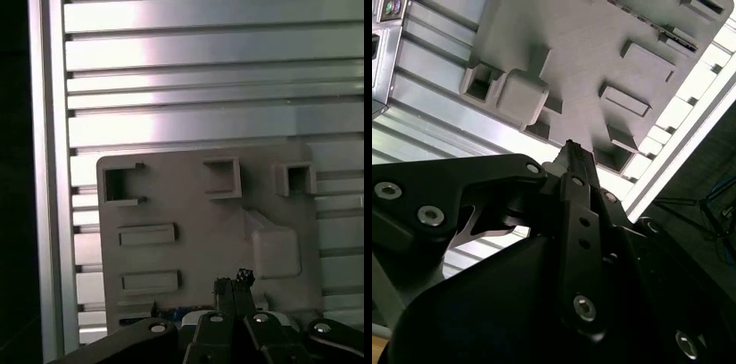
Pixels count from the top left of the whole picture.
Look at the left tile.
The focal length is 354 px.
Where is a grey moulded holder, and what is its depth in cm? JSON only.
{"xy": [194, 205], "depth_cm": 35.5}
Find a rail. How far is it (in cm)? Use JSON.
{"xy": [45, 115], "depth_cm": 36.1}
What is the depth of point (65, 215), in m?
0.359
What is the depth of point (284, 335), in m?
0.100
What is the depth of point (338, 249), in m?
0.365
